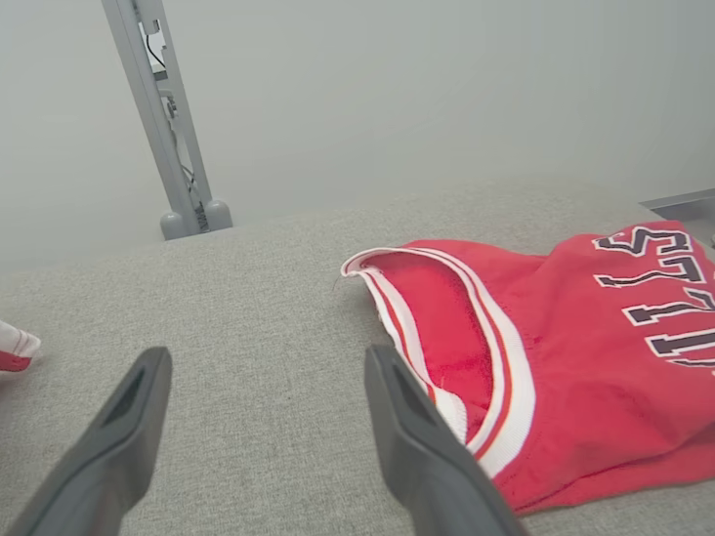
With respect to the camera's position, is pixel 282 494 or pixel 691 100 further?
pixel 691 100

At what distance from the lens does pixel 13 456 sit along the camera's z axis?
0.22 metres

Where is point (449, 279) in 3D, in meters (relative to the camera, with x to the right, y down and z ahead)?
(0.050, 0.007, 0.284)

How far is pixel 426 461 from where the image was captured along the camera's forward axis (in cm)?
7.8

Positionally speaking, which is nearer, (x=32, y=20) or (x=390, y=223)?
(x=390, y=223)

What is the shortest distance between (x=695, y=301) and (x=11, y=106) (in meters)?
0.76

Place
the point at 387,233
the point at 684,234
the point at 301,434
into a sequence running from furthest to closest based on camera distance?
the point at 387,233 > the point at 684,234 > the point at 301,434

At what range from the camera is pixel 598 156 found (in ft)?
3.00

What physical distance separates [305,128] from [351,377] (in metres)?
0.56

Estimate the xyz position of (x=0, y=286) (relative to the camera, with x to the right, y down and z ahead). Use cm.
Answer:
(-31.6, 1.4, 37.7)

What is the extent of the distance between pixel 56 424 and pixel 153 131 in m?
0.55

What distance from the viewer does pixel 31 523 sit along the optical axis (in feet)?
0.18

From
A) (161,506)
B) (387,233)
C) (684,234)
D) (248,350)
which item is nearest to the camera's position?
(161,506)

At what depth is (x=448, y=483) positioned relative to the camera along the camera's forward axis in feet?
0.24

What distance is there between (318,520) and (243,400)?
0.257 feet

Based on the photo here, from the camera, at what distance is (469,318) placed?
0.881 feet

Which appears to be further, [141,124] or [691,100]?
[691,100]

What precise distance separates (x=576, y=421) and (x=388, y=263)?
0.13 metres

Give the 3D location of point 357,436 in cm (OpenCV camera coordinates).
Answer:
(0.1, 8.3, 23.3)

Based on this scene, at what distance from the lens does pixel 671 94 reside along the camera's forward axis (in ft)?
2.88

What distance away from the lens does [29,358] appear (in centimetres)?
26.6

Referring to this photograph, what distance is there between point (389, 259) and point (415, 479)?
0.23 meters

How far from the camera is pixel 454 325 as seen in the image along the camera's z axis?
0.870 ft
